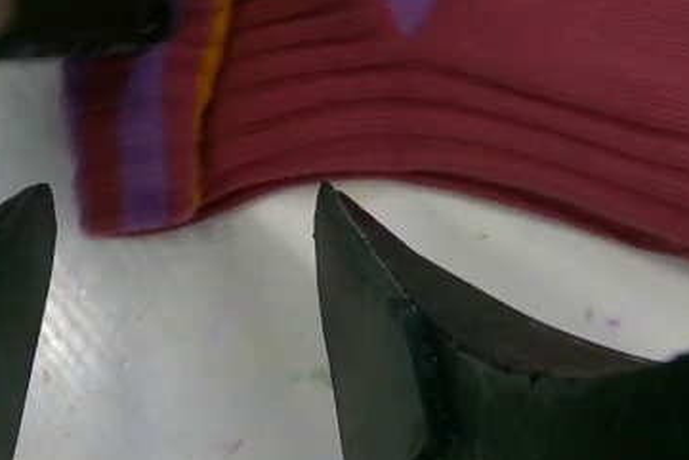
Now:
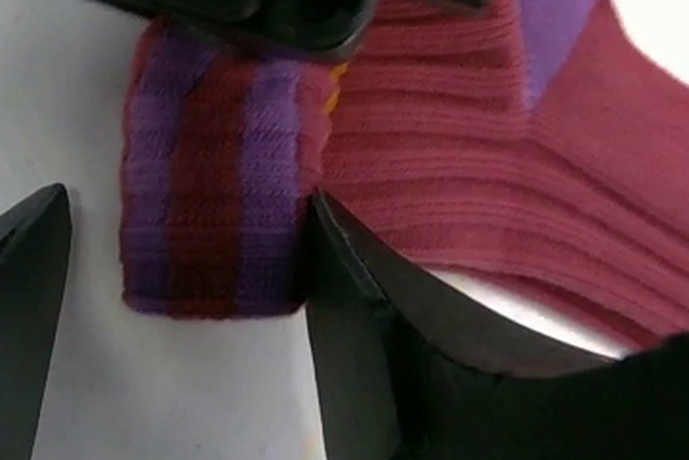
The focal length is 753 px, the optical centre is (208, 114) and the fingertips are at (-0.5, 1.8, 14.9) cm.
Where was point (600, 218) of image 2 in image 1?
[493, 111]
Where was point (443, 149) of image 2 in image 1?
[324, 82]
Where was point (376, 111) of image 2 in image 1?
[259, 65]
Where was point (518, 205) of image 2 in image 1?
[403, 114]
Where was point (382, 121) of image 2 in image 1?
[265, 71]
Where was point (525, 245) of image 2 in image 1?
[414, 145]
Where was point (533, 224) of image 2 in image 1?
[420, 127]
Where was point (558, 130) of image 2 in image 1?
[439, 45]
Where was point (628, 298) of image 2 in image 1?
[531, 175]
